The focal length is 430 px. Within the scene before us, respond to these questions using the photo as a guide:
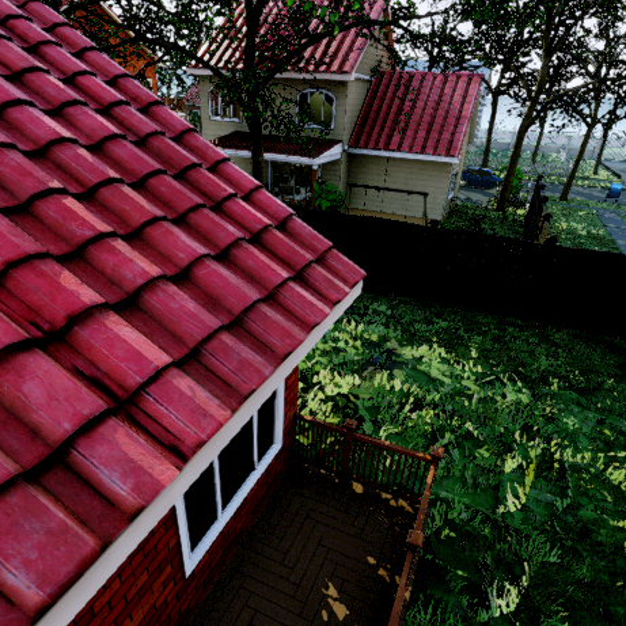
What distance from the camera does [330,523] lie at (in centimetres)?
535

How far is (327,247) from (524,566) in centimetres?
509

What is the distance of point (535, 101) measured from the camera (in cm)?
2266

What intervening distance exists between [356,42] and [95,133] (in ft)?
65.2

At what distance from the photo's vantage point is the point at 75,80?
446cm

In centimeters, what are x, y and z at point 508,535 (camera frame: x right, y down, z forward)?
(271, 310, 589)

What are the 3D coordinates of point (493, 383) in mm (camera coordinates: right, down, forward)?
(4093, 1642, 9876)

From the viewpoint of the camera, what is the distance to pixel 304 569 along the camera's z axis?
477cm

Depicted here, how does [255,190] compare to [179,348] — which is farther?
[255,190]

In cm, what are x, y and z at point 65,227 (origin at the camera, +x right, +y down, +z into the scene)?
(-168, -57, 296)

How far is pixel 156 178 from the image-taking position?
396cm

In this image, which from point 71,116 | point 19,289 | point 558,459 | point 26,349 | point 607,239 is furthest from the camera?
point 607,239

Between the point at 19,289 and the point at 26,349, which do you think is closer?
the point at 26,349

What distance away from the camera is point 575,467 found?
7.52m

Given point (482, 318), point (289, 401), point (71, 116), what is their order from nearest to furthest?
point (71, 116), point (289, 401), point (482, 318)

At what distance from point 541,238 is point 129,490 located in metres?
14.4

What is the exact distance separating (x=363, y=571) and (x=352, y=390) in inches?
182

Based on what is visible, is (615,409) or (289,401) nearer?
(289,401)

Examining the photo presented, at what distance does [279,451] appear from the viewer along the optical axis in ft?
18.4

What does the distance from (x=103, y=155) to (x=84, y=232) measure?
4.23 ft

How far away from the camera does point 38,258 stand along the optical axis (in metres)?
2.64

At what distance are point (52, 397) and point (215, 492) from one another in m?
2.55

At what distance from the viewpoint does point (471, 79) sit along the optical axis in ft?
71.0
